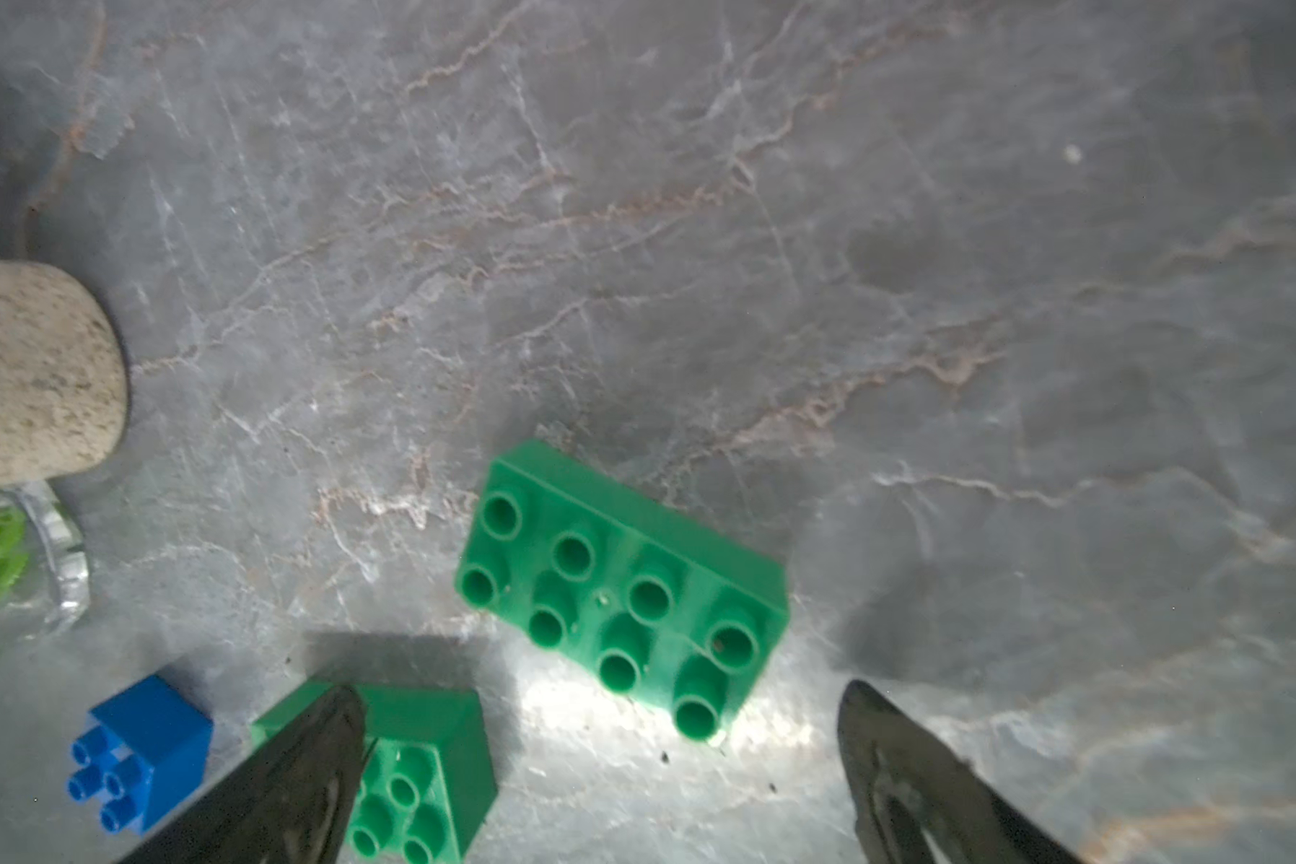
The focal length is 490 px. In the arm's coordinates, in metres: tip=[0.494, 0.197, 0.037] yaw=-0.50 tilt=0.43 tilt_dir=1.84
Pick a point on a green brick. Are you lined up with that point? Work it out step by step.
Green brick: pixel (623, 585)
Where the gripper would land: (606, 700)
Error right in the image ≈ 0.002 m
Error up in the image ≈ 0.022 m
Image right, in the arm's axes = (cos(yaw), sin(yaw)) = (cos(-0.50), sin(-0.50)) = (0.878, -0.479)
Image up, in the arm's axes = (-sin(yaw), cos(yaw)) = (0.479, 0.878)
Move = error right × image right + error up × image up = 0.002 × (0.878, -0.479) + 0.022 × (0.479, 0.878) = (0.012, 0.018) m
New position = tip + move = (0.494, 0.197) + (0.012, 0.018) = (0.506, 0.215) m
Length of the move = √(0.012² + 0.018²) = 0.022 m
Lined up (within 0.02 m)? 0.022 ≥ 0.02, so no
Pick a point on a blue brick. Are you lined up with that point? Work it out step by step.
Blue brick: pixel (141, 748)
Where the gripper would land: (606, 700)
Error right in the image ≈ -0.160 m
Error up in the image ≈ -0.058 m
Image right, in the arm's axes = (cos(yaw), sin(yaw)) = (cos(-0.50), sin(-0.50)) = (0.878, -0.479)
Image up, in the arm's axes = (-sin(yaw), cos(yaw)) = (0.479, 0.878)
Move = error right × image right + error up × image up = -0.160 × (0.878, -0.479) + (-0.058) × (0.479, 0.878) = (-0.168, 0.026) m
New position = tip + move = (0.494, 0.197) + (-0.168, 0.026) = (0.326, 0.223) m
Length of the move = √((-0.168)² + 0.026²) = 0.170 m
Lined up (within 0.02 m)? 0.170 ≥ 0.02, so no
